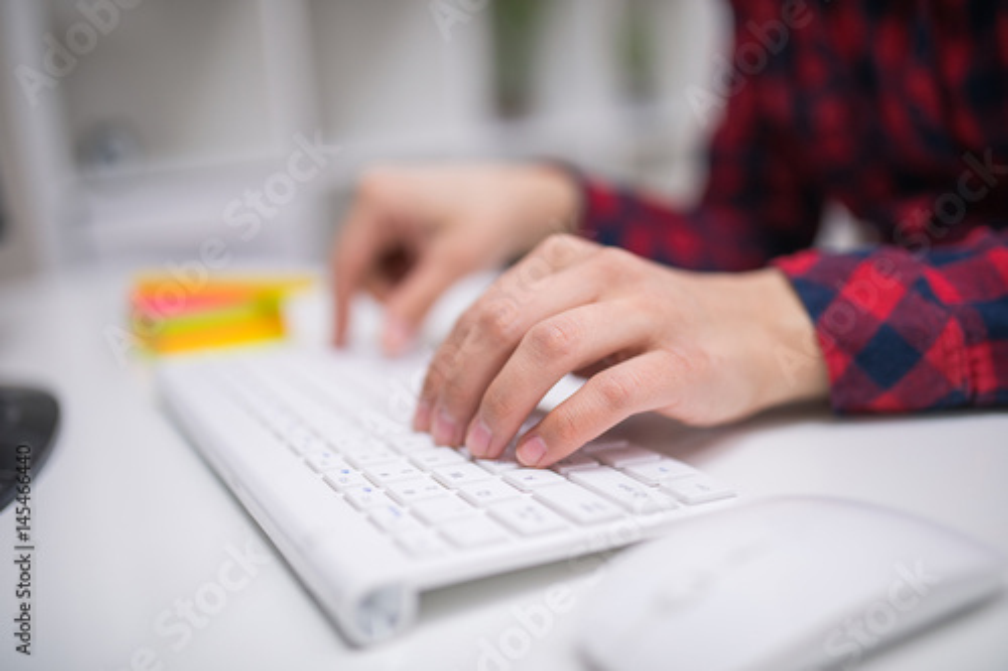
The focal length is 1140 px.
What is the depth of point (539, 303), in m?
0.456
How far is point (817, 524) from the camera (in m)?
0.348
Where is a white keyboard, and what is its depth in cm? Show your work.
Pixel: (404, 482)
Endpoints: (178, 422), (730, 498)
Span in pixels = sqrt((730 - 178)**2 + (498 - 422)**2) = 557 px
Real span ~ 20.0 cm
Depth = focal length * real span / span in pixels = 1140 * 20.0 / 557 = 40.9 cm
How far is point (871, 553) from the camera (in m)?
0.337
